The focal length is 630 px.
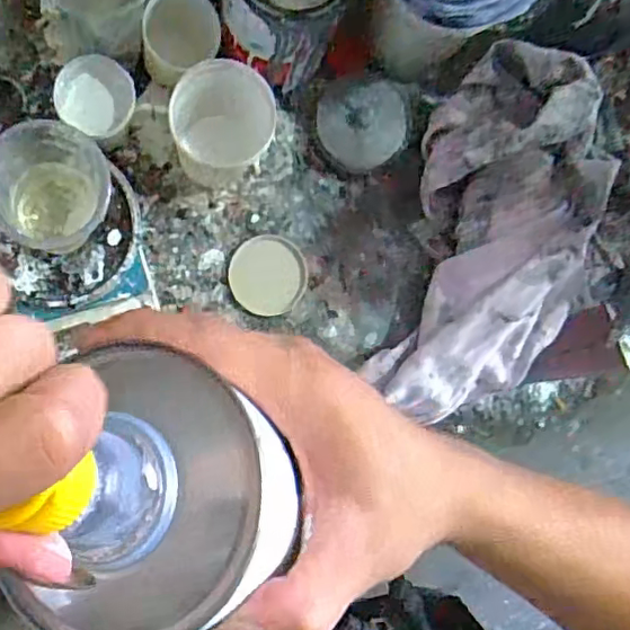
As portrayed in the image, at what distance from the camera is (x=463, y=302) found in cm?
63.6

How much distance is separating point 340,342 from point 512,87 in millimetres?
270

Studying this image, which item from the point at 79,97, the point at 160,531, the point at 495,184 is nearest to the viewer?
the point at 160,531

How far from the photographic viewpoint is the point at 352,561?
0.211 meters

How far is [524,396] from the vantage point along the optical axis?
1445mm

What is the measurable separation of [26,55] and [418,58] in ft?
1.221

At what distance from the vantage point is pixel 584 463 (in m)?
1.536

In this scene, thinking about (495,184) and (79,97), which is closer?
(79,97)

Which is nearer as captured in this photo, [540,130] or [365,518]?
[365,518]

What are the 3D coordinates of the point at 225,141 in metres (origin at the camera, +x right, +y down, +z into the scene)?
(-0.093, -0.164, 0.640)

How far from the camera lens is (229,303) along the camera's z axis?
0.640 metres

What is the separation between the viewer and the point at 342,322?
2.197 ft

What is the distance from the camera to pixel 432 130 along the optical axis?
2.183ft

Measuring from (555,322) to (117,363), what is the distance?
567 mm

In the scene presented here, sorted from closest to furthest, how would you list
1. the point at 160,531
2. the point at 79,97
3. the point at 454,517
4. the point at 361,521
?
the point at 160,531, the point at 361,521, the point at 454,517, the point at 79,97

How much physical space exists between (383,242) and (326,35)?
199mm

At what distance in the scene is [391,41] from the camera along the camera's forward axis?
0.634 metres

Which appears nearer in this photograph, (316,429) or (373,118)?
(316,429)

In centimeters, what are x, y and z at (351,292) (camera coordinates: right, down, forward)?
(3.0, -1.7, 67.5)

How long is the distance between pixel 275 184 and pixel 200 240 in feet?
0.312

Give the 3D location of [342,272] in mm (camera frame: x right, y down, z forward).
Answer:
(21, -38, 674)

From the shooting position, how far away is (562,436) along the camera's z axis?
1.500 metres

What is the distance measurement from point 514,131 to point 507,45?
0.096 meters
